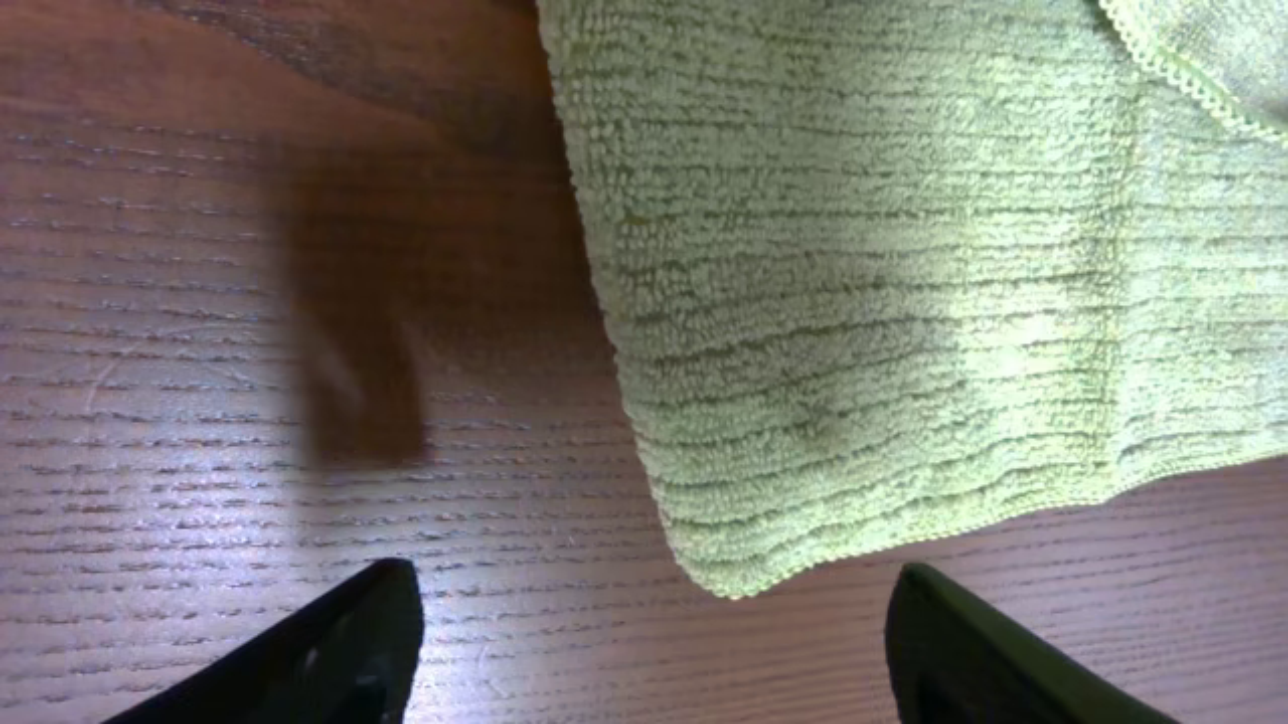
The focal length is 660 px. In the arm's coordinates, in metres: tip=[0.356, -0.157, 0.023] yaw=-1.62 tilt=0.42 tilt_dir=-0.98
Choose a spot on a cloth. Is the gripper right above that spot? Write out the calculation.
Cloth: pixel (936, 238)
Spot straight below the gripper: (586, 503)
Error right in the picture ≈ 0.075 m
Error up in the picture ≈ 0.051 m
Picture right, in the arm's axes = (cos(yaw), sin(yaw)) = (cos(-1.62), sin(-1.62)) = (-0.049, -0.999)
Picture up, in the arm's axes = (-sin(yaw), cos(yaw)) = (0.999, -0.049)
Move = error right × picture right + error up × picture up = 0.075 × (-0.049, -0.999) + 0.051 × (0.999, -0.049) = (0.047, -0.077) m
New position = tip + move = (0.356, -0.157) + (0.047, -0.077) = (0.403, -0.234) m
Length of the move = √(0.047² + (-0.077)²) = 0.090 m
Lined up (within 0.02 m)? 0.090 ≥ 0.02, so no
